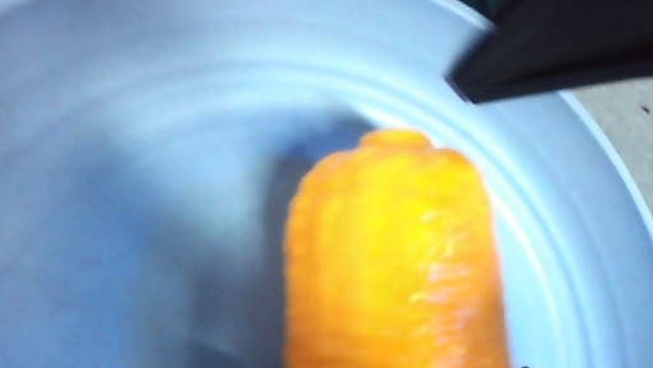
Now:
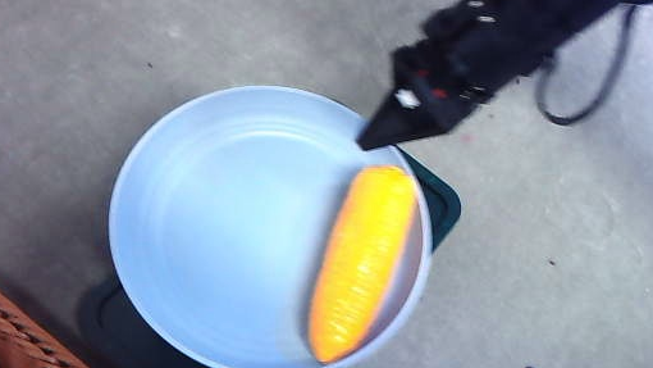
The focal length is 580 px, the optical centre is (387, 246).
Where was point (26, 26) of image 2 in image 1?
out of view
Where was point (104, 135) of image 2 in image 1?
out of view
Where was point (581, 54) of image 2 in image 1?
out of view
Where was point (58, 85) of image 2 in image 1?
out of view
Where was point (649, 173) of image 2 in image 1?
out of view
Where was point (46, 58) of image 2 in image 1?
out of view
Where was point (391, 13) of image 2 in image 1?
out of view
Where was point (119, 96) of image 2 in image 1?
out of view
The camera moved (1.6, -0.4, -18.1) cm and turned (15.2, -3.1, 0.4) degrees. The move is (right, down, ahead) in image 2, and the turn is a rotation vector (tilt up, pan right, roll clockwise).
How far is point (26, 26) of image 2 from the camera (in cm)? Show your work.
Match in image 1: out of view, so can't triangulate
Depth ≈ 49.2 cm
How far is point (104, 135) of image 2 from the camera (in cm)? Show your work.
Match in image 1: out of view, so can't triangulate
Depth ≈ 46.3 cm
